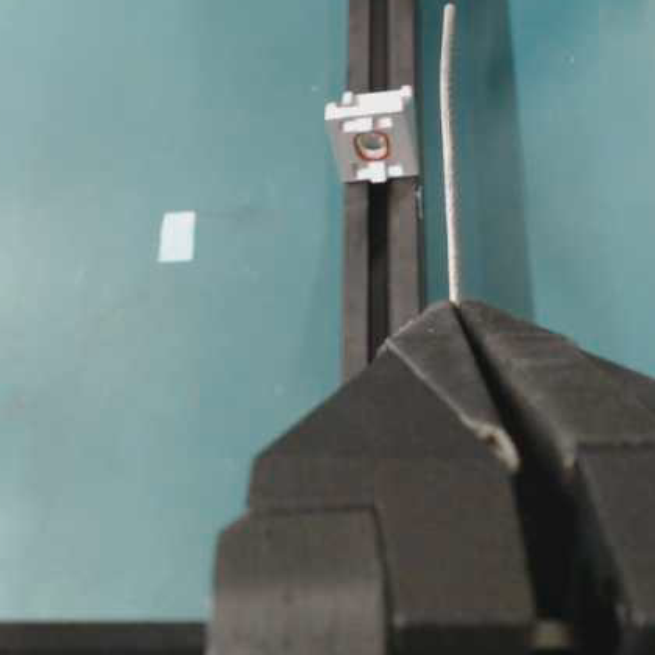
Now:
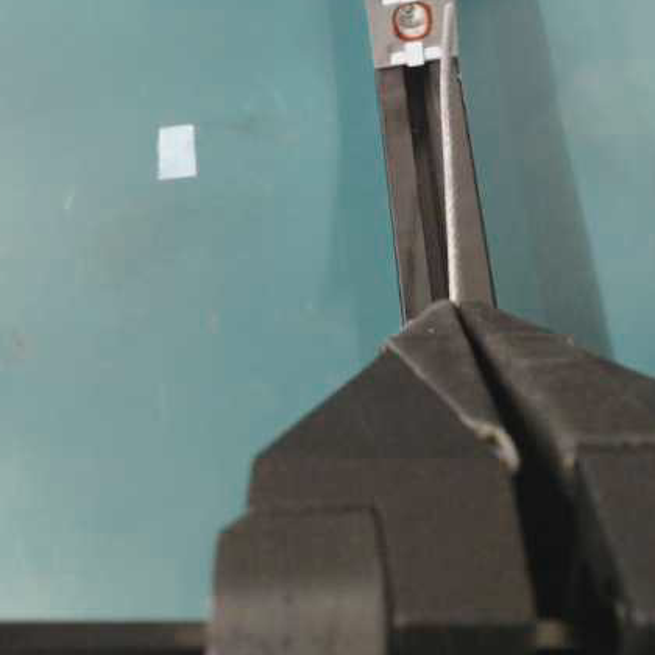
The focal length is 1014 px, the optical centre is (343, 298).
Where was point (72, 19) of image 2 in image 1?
[100, 105]
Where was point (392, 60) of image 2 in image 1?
[358, 175]
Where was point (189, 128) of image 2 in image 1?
[191, 215]
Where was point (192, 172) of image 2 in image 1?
[189, 256]
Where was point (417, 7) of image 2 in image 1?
[374, 134]
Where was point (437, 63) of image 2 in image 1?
[398, 180]
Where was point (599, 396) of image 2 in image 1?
on the gripper
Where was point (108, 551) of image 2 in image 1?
[75, 600]
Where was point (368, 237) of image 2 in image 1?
[337, 329]
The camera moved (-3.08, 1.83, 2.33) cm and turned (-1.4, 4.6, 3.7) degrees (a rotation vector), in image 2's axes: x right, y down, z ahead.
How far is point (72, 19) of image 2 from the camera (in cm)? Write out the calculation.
In image 1: (100, 105)
Lens distortion: small
Without the rotation = (100, 105) rotated by (1.4, -4.6, -3.7) degrees = (-3, 94)
Disparity in x = -3 - 72 = -75 px
Pixels from centre = -3 - 343 = -346 px
Depth = (focal length × move right - pixels from centre × move ahead) / disparity = (1014 × (-3.08) - (-346) × 2.33) / (-75) = (-3123.12 - (-806.18)) / (-75) = -2316.94 / (-75) = 30.9 cm
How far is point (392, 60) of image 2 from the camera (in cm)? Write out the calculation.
In image 1: (358, 175)
Lens distortion: small
Without the rotation = (358, 175) rotated by (1.4, -4.6, -3.7) degrees = (268, 151)
Disparity in x = 268 - 392 = -124 px
Pixels from centre = 268 - 343 = -75 px
Depth = (focal length × move right - pixels from centre × move ahead) / disparity = (1014 × (-3.08) - (-75) × 2.33) / (-124) = (-3123.12 - (-174.75)) / (-124) = -2948.37 / (-124) = 23.8 cm
